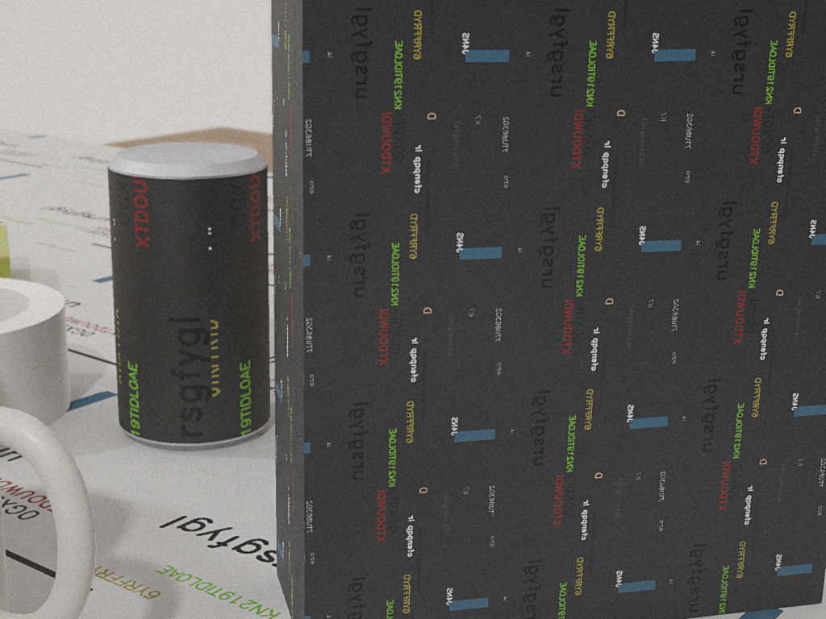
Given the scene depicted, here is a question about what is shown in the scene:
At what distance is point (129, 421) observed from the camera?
0.57 metres

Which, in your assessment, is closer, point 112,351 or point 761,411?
point 761,411

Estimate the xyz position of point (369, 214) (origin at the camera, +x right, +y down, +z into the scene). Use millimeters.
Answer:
(-12, -26, 373)

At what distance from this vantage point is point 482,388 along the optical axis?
39.6cm

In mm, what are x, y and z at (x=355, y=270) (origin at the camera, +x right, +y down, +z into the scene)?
(-16, -11, 376)

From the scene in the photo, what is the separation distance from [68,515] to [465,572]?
0.12 meters

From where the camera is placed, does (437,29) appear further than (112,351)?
No

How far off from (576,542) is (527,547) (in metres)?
0.02

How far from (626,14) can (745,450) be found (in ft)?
0.47

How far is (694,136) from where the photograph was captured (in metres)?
0.39

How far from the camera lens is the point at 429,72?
36.6 cm

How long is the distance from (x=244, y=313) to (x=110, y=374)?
133 millimetres

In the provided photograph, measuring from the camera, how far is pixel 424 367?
0.39 m

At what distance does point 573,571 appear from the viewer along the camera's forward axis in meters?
0.42

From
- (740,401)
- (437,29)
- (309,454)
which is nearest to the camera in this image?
(437,29)

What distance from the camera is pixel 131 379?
0.56 m

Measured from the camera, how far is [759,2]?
38.4 cm

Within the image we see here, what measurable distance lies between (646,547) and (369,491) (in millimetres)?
94

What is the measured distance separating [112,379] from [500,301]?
31.7cm

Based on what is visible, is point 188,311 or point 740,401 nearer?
point 740,401

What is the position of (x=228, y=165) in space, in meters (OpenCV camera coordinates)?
(-0.074, -0.058, 0.540)

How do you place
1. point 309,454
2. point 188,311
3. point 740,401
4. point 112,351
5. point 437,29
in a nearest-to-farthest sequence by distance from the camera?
point 437,29 → point 309,454 → point 740,401 → point 188,311 → point 112,351

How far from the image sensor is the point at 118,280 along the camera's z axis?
0.56 metres
